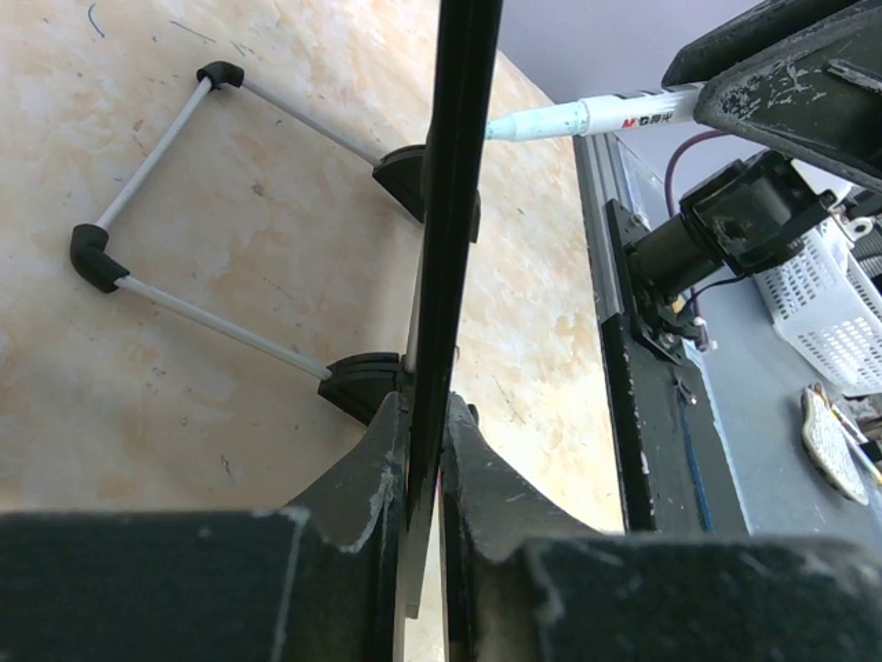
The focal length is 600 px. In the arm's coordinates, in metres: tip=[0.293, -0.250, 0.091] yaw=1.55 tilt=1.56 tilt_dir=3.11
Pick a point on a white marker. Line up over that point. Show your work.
White marker: at (609, 113)
Spot straight below the gripper: (278, 517)
Offset right in the image ≈ 0.019 m
Offset up in the image ≈ 0.070 m
Image right, in the arm's axes = (cos(yaw), sin(yaw)) = (cos(1.55), sin(1.55)) = (0.021, 1.000)
Image up, in the arm's axes = (-sin(yaw), cos(yaw)) = (-1.000, 0.021)
Move = offset right × image right + offset up × image up = 0.019 × (0.021, 1.000) + 0.070 × (-1.000, 0.021) = (-0.070, 0.020) m
New position = tip + move = (0.293, -0.250) + (-0.070, 0.020) = (0.223, -0.230) m
Distance to move = √((-0.070)² + 0.020²) = 0.073 m
Lined up before moving (within 0.02 m)? 0.073 ≥ 0.02, so no
